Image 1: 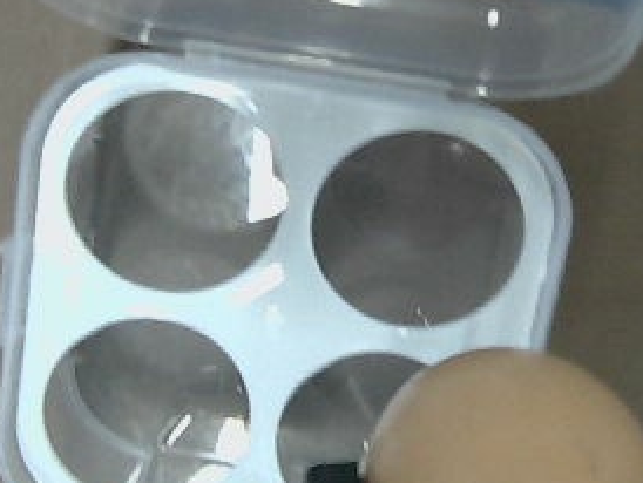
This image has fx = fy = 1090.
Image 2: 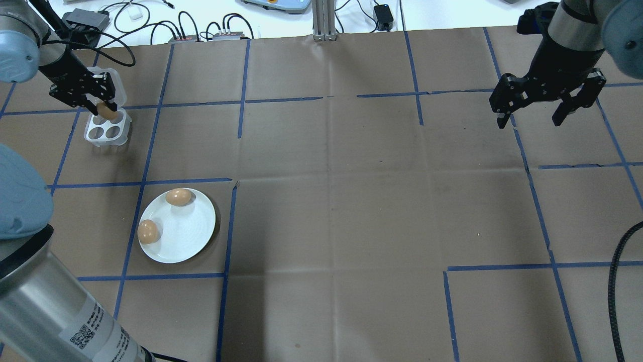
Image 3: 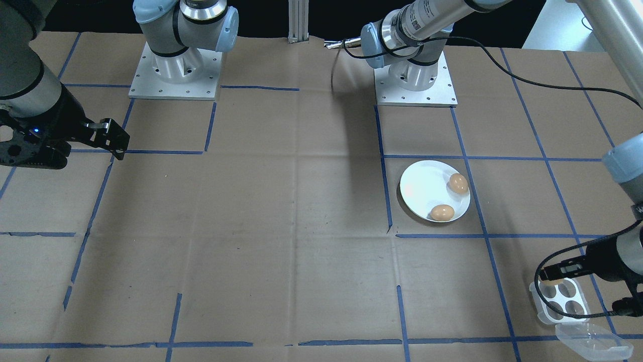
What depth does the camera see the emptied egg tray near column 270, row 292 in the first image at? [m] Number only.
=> 0.213
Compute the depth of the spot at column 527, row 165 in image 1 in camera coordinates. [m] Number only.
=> 0.196
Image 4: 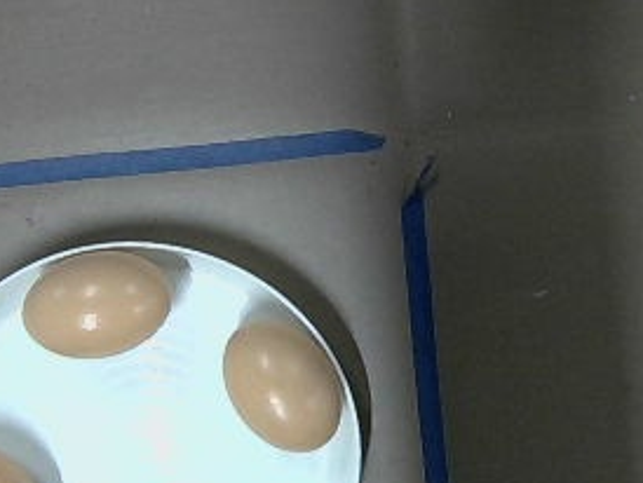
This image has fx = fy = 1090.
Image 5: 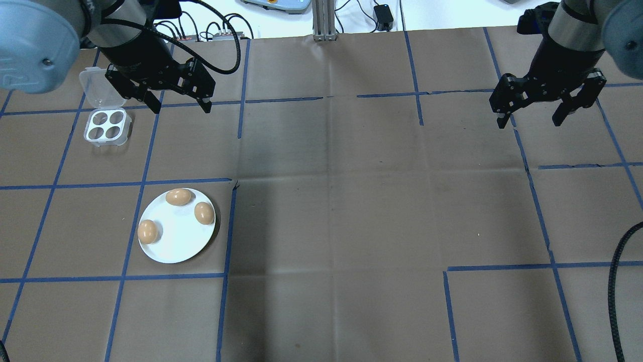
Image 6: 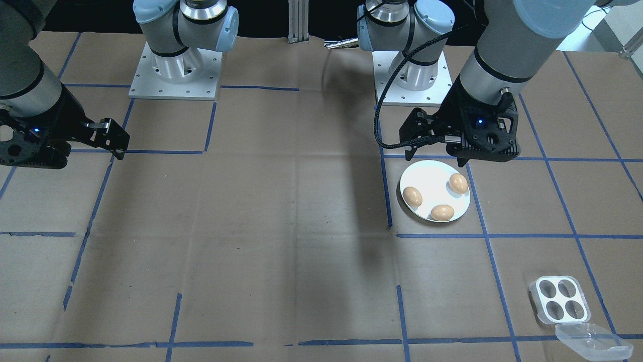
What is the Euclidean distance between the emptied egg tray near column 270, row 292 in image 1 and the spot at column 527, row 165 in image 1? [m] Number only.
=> 0.055
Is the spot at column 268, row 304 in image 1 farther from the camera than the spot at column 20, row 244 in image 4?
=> no
